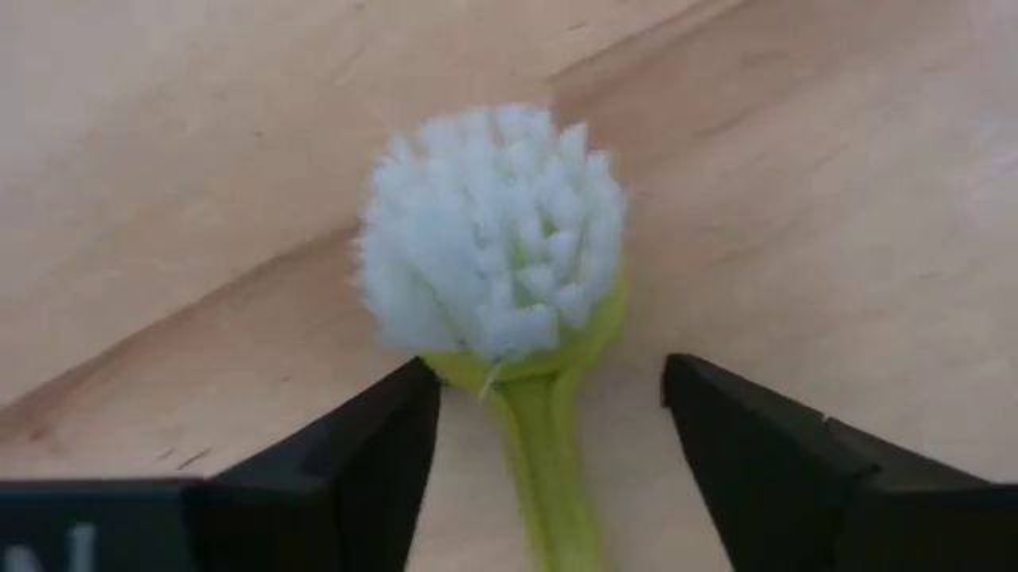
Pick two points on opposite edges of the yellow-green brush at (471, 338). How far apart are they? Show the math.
Actual size ≈ 4.2 cm
Endpoints: (384, 338), (611, 338)
Size in the image = 611 − 384 = 227 px
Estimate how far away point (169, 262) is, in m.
0.110
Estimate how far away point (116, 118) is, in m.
0.103
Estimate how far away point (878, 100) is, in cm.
9.7
